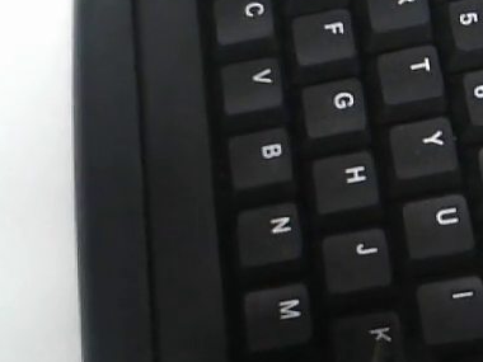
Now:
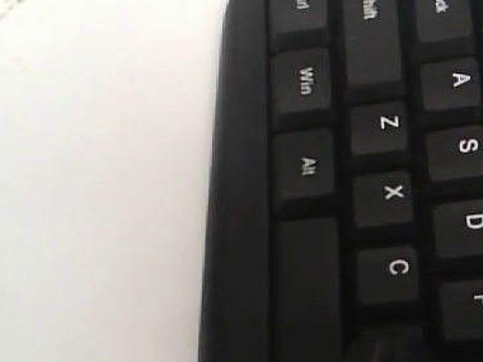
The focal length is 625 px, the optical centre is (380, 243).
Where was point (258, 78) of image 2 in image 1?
out of view
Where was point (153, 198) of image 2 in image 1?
out of view
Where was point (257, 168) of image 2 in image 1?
out of view
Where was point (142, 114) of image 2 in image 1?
out of view
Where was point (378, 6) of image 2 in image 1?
out of view
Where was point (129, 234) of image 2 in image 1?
out of view
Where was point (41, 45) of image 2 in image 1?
out of view
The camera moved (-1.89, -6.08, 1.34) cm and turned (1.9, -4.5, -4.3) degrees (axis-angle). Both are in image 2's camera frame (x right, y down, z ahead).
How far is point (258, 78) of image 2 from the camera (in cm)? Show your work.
In image 1: out of view, so can't triangulate
Depth ≈ 17.2 cm
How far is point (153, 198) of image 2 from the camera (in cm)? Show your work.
In image 1: out of view, so can't triangulate
Depth ≈ 18.2 cm
